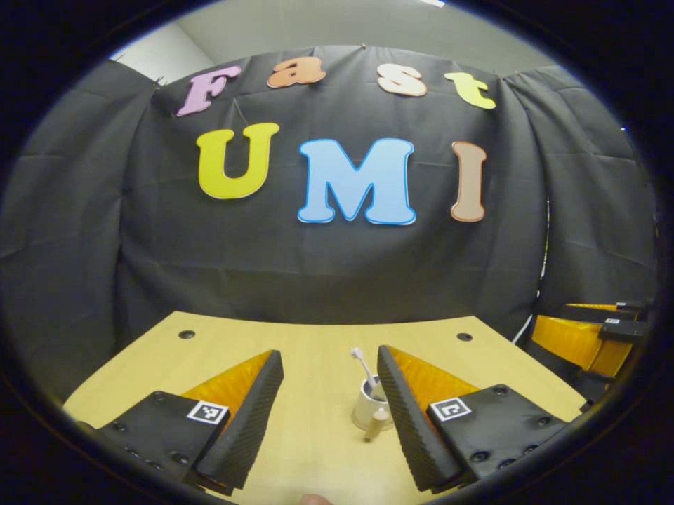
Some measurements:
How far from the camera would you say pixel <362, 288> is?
77.6 centimeters from the camera.

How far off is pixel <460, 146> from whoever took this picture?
The camera is 63.5 centimeters from pixel <460, 146>.

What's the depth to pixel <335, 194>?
It's about 68.3 centimeters away.

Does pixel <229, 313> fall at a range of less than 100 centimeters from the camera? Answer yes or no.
Yes

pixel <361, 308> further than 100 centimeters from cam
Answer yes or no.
No

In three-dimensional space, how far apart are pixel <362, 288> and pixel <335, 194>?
Close to 37.4 centimeters.

